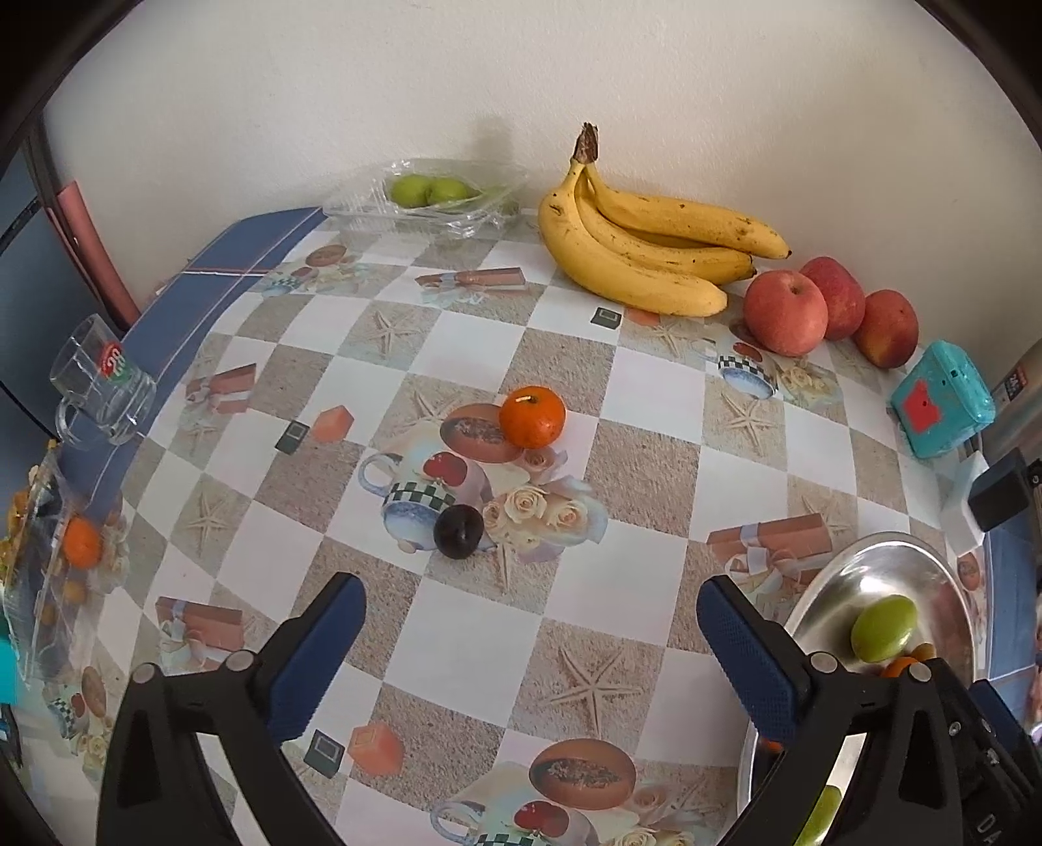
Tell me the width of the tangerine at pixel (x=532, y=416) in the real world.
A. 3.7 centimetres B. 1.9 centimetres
A. 3.7 centimetres
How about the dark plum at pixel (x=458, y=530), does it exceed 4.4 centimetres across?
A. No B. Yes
A. No
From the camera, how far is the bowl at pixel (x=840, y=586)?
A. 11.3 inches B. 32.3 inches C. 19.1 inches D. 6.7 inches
D. 6.7 inches
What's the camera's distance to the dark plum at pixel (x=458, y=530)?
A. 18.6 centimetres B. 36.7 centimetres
A. 18.6 centimetres
